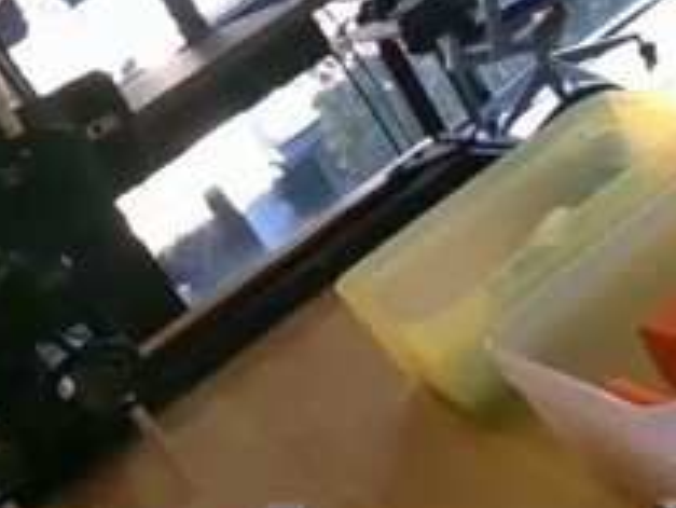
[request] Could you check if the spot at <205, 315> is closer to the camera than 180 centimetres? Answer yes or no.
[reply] yes
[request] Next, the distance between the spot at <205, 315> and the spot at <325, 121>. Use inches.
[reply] 84.4 inches
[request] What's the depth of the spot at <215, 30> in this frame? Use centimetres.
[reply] 160.5 centimetres
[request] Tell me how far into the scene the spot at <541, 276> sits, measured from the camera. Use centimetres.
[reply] 46.2 centimetres
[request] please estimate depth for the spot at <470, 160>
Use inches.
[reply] 32.6 inches
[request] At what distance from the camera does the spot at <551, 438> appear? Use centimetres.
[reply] 44.5 centimetres
